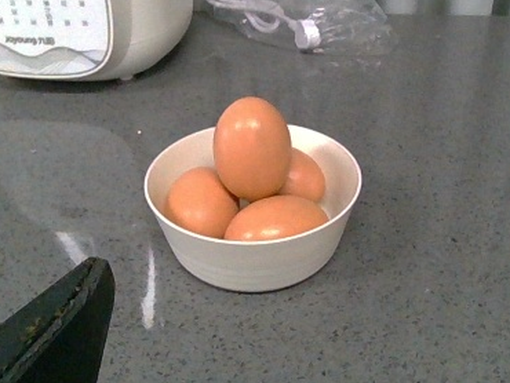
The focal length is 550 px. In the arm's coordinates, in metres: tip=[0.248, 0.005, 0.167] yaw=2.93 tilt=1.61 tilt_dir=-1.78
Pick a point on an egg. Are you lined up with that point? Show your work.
Egg: pixel (250, 139)
Spot straight below the gripper: below the picture
Offset right in the picture: about -0.026 m
Offset up in the picture: about 0.173 m
Picture right, in the arm's axes = (cos(yaw), sin(yaw)) = (cos(2.93), sin(2.93)) = (-0.978, 0.210)
Picture up, in the arm's axes = (-sin(yaw), cos(yaw)) = (-0.210, -0.978)
Move = offset right * picture right + offset up * picture up = -0.026 * (-0.978, 0.210) + 0.173 * (-0.210, -0.978) = (-0.011, -0.175) m
Goal = tip + move = (0.248, 0.005) + (-0.011, -0.175) = (0.237, -0.170) m
Length of the move = sqrt((-0.011)^2 + (-0.175)^2) = 0.175 m
Lined up (within 0.02 m)? 0.175 >= 0.02, so no
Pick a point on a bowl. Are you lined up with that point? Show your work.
Bowl: pixel (274, 263)
Spot straight below the gripper: below the picture
Offset right in the picture: about -0.014 m
Offset up in the picture: about 0.134 m
Picture right, in the arm's axes = (cos(yaw), sin(yaw)) = (cos(2.93), sin(2.93)) = (-0.978, 0.210)
Picture up, in the arm's axes = (-sin(yaw), cos(yaw)) = (-0.210, -0.978)
Move = offset right * picture right + offset up * picture up = -0.014 * (-0.978, 0.210) + 0.134 * (-0.210, -0.978) = (-0.014, -0.134) m
Goal = tip + move = (0.248, 0.005) + (-0.014, -0.134) = (0.234, -0.129) m
Length of the move = sqrt((-0.014)^2 + (-0.134)^2) = 0.135 m
Lined up (within 0.02 m)? 0.135 >= 0.02, so no
